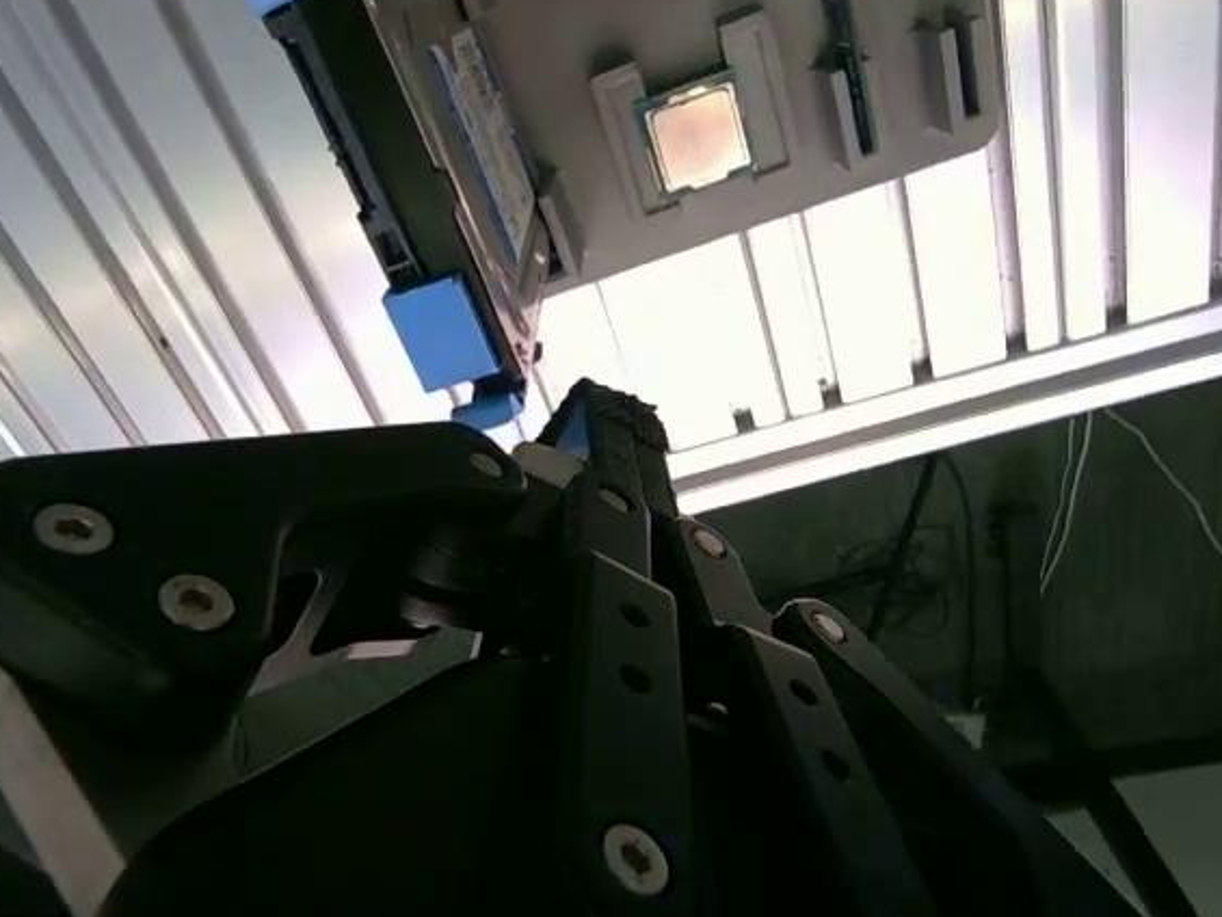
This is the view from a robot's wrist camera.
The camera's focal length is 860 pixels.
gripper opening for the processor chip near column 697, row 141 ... 3.3 cm
